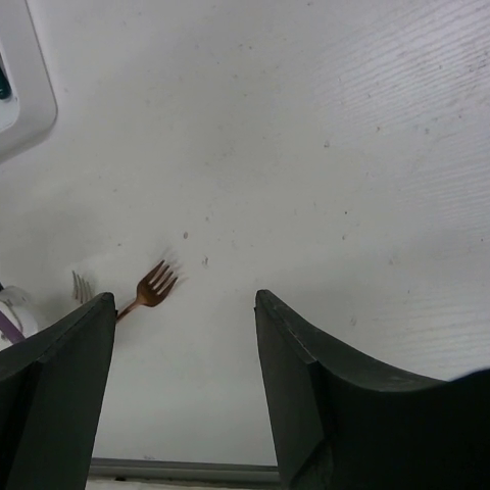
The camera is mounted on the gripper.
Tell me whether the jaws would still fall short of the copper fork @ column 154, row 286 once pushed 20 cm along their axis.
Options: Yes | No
No
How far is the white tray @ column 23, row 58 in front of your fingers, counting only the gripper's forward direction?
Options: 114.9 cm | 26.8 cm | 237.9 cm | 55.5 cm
26.8 cm
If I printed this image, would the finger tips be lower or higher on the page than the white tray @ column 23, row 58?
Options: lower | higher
lower
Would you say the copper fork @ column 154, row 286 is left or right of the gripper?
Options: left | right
left
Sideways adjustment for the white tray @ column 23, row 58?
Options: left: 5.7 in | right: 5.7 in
left: 5.7 in
